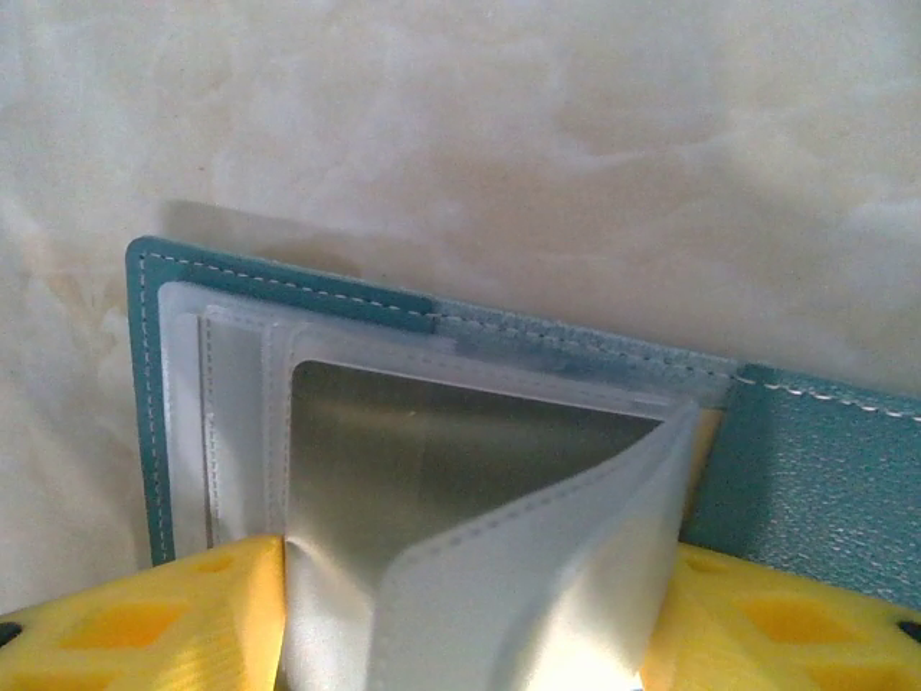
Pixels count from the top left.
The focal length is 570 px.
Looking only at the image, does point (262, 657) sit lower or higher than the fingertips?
Lower
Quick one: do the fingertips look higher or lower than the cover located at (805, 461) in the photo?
Lower
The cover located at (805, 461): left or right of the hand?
Right
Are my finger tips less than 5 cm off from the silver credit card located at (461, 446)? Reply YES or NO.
YES
